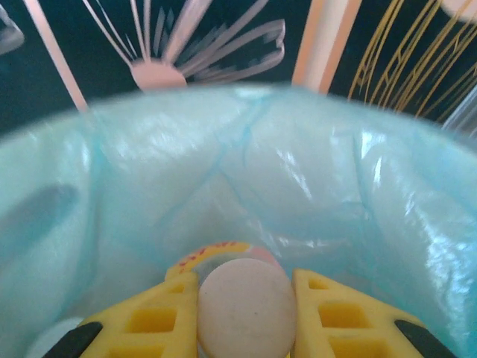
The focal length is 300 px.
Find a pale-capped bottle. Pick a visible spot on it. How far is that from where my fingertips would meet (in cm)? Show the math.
Where the fingertips would meet: pixel (244, 290), depth ≈ 9.3 cm
Pale-capped bottle: pixel (247, 319), depth ≈ 6.4 cm
Forward = object depth − fingertip depth = 6.4 − 9.3 = -2.9 cm
Right of the fingertips ≈ 0.0 cm
Down from the fingertips ≈ -0.4 cm
Total distance = √(forward² + right² + down²) = √((-2.9)² + 0.0² + (-0.4)²) = 2.9 cm
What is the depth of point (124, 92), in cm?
22.5
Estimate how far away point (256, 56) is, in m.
0.234
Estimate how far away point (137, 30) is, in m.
0.193
